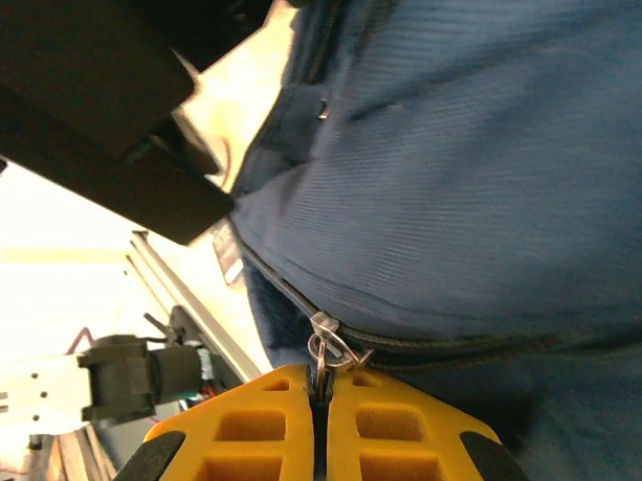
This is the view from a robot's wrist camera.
- estimated depth of the point at x=157, y=442 (m): 0.061
- estimated depth of the point at x=581, y=84 (m): 0.053
- estimated depth of the point at x=436, y=339 (m): 0.073
- estimated depth of the point at x=493, y=418 (m): 0.072
- estimated depth of the point at x=118, y=48 (m): 0.035
